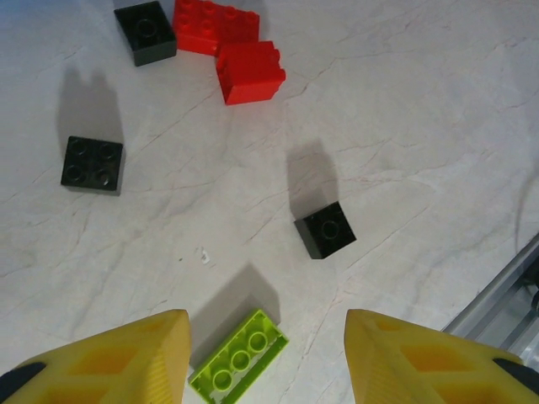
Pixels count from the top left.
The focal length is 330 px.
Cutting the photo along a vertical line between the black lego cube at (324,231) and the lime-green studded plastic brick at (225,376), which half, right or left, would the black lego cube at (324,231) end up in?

Right.

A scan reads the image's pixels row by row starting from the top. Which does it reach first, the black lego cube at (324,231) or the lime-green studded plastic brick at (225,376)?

The black lego cube.

